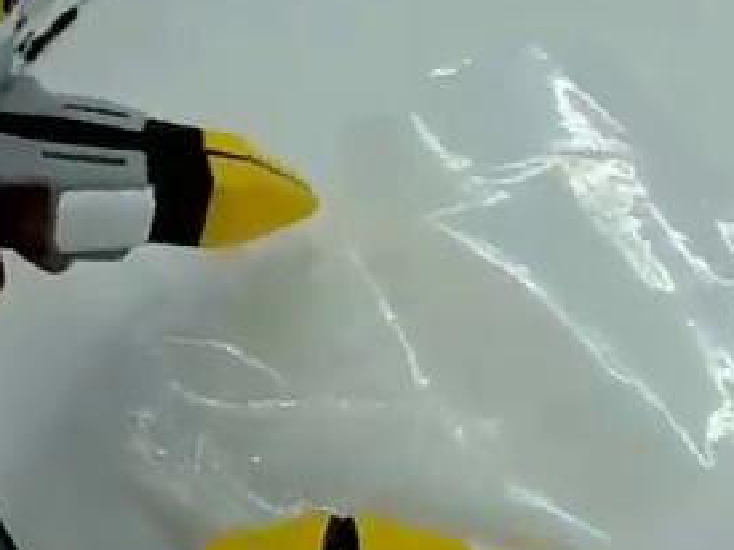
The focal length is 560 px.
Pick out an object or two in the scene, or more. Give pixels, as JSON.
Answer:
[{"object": "clear zip bag", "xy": [548, 305]}]

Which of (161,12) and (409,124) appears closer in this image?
(409,124)

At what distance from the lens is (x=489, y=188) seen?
0.22 meters

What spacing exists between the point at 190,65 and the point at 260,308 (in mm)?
294

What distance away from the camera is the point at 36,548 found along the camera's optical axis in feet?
0.69

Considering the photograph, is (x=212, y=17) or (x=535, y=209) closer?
(x=535, y=209)

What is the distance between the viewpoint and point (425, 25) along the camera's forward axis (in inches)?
12.24

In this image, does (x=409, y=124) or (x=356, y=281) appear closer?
(x=356, y=281)

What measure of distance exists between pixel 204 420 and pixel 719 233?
20.5 centimetres

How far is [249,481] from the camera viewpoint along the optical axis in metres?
0.19

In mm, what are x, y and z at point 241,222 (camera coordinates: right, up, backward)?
(-43, 18, -188)

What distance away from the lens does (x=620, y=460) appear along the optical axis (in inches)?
5.64

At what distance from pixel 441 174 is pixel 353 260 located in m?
0.05

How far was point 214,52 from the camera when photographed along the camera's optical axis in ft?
1.41

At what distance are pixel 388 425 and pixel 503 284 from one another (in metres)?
0.06

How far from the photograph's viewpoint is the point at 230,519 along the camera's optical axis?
0.18m

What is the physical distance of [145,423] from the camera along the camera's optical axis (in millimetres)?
228

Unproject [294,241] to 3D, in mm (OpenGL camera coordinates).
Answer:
(-32, 15, -252)
